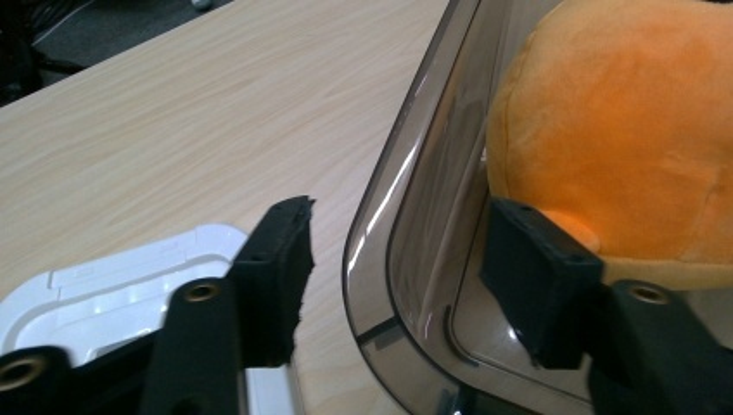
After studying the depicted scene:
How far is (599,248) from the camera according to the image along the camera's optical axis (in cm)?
14.1

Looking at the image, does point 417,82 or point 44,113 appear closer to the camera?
point 417,82

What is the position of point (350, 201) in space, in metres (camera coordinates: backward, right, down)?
(-0.244, -0.011, -0.004)

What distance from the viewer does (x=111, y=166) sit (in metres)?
0.278

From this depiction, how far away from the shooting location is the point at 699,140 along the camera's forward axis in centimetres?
12.3

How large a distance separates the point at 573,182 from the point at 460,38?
69 millimetres

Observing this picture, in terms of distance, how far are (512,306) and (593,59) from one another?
0.338 feet

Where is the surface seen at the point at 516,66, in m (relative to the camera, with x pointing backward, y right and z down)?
(-0.165, 0.066, -0.063)

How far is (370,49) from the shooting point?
31.2cm

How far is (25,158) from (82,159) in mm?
51

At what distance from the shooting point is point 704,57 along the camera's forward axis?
12.0 cm

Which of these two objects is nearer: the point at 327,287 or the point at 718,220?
the point at 718,220

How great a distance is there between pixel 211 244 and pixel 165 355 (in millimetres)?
184

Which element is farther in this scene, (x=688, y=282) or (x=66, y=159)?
(x=66, y=159)

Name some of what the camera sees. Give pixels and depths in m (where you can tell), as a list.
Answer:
- plush [623, 130]: 0.130 m
- container wall [433, 130]
- white lid [111, 286]: 0.222 m

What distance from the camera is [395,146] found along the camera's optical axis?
0.101 meters

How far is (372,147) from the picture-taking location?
0.863 feet

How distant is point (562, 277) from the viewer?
0.071 meters
